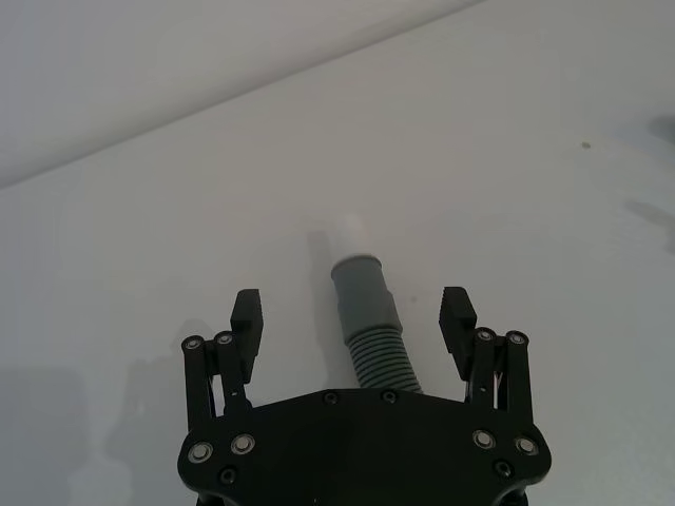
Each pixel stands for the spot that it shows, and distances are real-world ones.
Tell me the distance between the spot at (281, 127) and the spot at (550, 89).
20.7 centimetres.

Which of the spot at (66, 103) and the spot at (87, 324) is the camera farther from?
The spot at (66, 103).

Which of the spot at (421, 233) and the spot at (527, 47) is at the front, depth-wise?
The spot at (421, 233).

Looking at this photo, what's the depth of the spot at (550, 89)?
31.4 centimetres.

